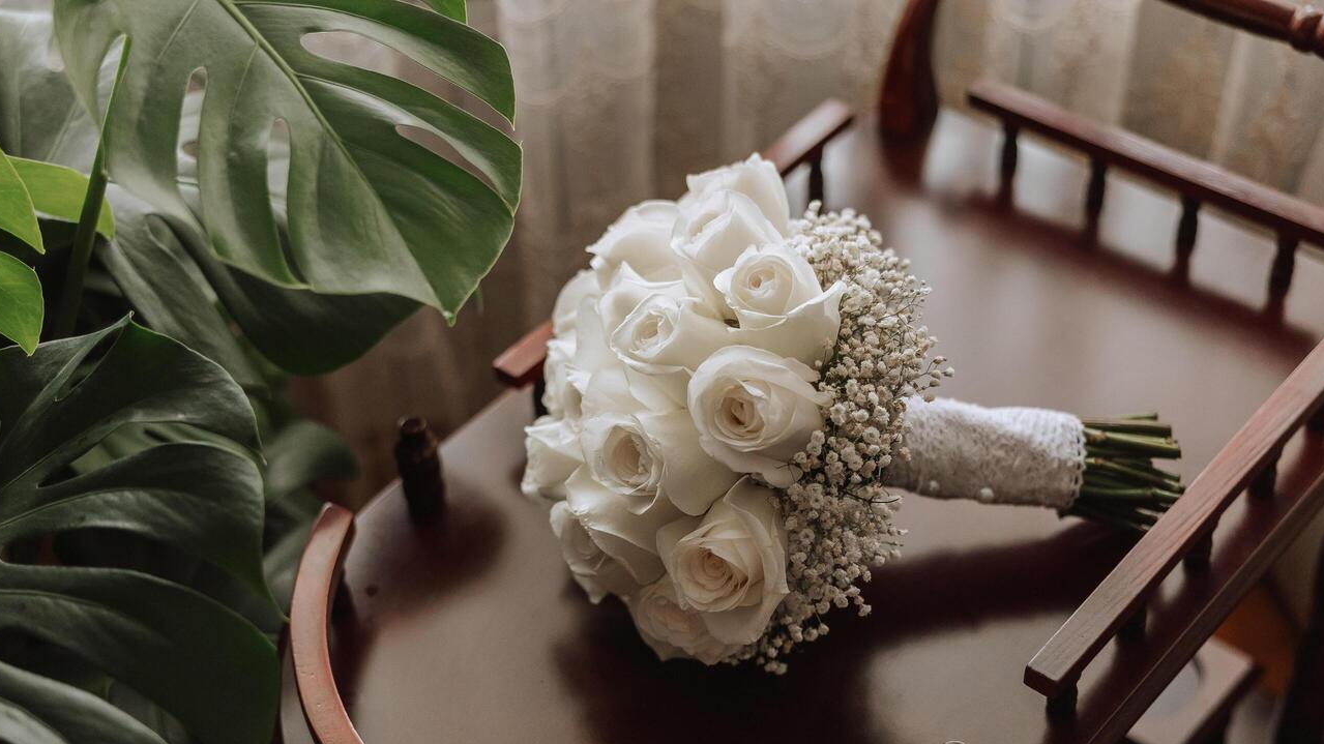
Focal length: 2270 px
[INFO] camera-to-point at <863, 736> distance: 1.073 m
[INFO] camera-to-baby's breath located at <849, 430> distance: 1.030 m
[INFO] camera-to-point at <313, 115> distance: 0.993 m
